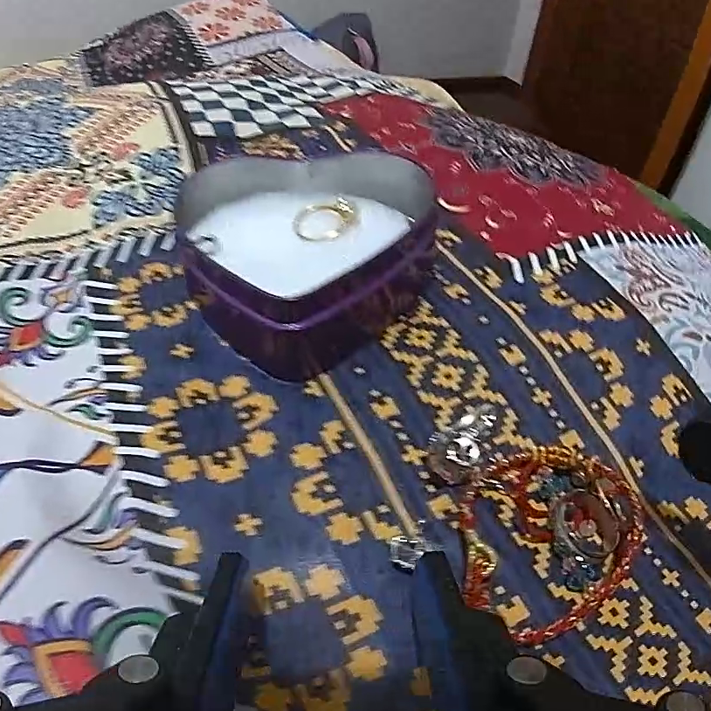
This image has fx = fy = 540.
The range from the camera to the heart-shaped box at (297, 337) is 6.2 in.
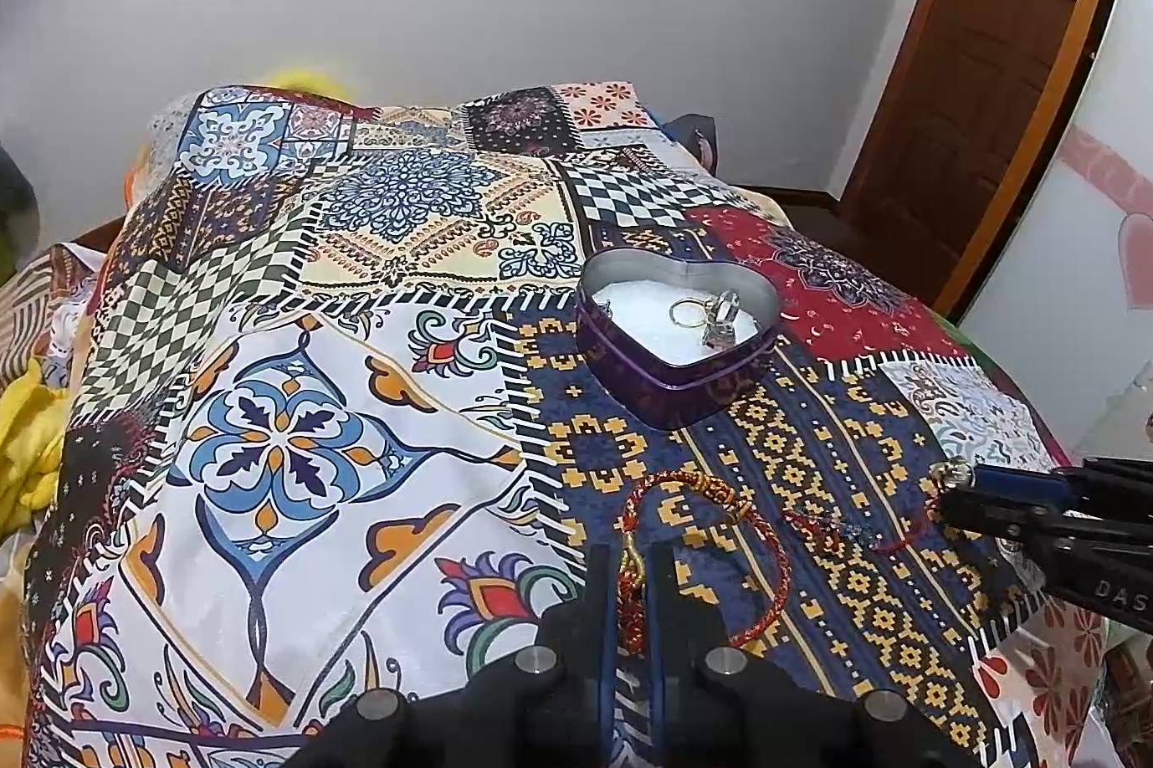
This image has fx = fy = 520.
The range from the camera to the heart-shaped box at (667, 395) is 8.2 in.
